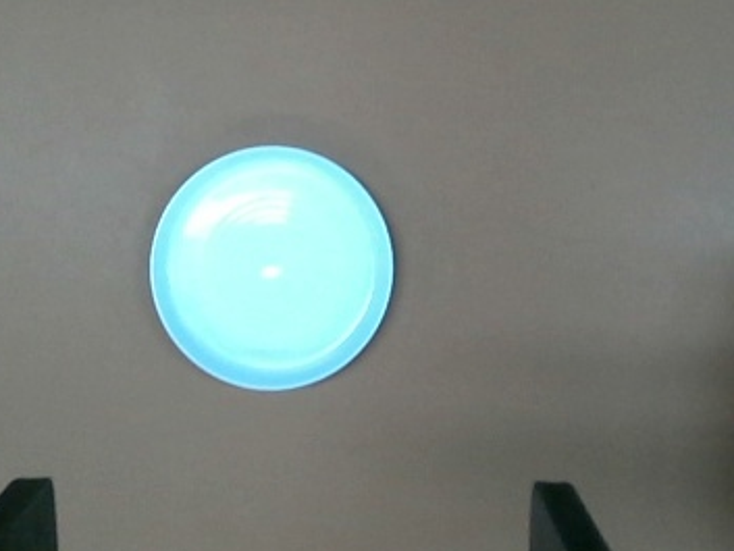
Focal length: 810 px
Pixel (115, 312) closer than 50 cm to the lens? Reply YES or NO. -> NO
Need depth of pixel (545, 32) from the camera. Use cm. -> 63 cm
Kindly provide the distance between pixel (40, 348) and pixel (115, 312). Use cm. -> 7 cm
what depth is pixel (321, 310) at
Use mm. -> 627 mm
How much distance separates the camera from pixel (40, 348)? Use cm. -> 63 cm
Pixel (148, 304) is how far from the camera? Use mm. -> 632 mm
